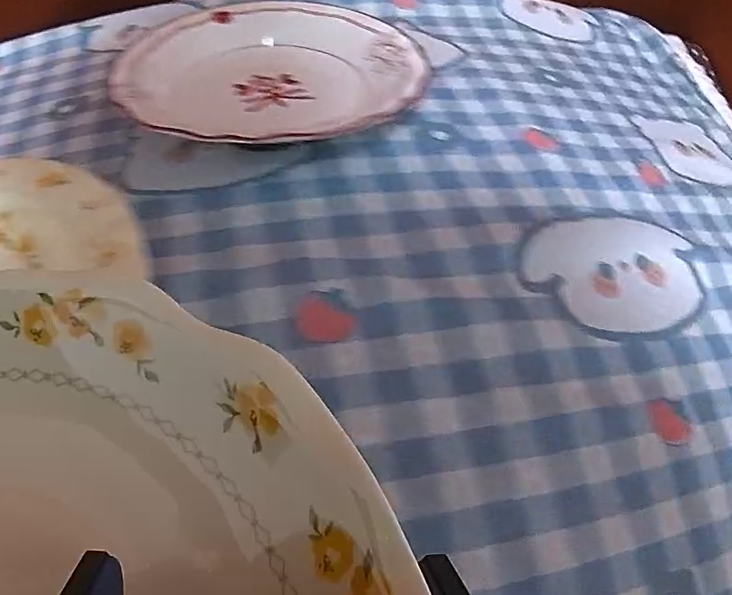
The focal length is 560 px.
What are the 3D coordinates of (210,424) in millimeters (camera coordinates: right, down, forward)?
(-33, 27, 115)

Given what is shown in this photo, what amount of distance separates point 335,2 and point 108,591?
1.457 ft

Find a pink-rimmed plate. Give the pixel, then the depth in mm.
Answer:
(268, 73), 333 mm

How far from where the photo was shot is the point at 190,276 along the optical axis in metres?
0.233

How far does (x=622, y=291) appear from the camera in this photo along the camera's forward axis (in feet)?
0.851

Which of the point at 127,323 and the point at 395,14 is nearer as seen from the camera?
the point at 127,323

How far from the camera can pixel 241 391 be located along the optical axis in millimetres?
112

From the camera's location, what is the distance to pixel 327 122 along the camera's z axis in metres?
0.302

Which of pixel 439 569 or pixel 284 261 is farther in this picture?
pixel 284 261

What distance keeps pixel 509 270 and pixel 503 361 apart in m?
0.051

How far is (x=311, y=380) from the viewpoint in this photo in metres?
0.207

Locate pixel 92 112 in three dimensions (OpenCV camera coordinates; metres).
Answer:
(-0.165, -0.126, 0.314)

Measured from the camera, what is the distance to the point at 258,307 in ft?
0.741

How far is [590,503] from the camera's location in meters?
0.191

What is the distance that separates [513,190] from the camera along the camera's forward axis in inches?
11.60

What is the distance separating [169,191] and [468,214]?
148 mm

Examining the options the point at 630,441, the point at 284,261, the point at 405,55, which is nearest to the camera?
the point at 630,441

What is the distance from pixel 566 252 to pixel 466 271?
2.34 inches
